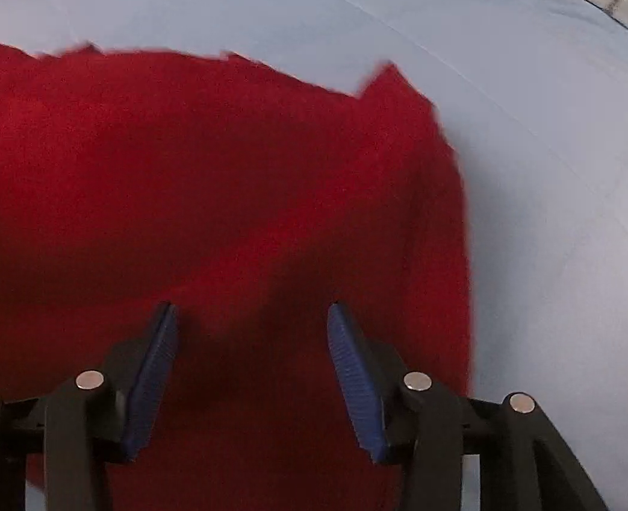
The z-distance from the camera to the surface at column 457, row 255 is 5.6 inches.
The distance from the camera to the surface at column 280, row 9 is 11.5 inches.
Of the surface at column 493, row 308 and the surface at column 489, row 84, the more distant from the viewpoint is the surface at column 489, row 84.
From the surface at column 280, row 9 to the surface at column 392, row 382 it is 13.2 inches.
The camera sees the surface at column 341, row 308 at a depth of 4.3 inches.
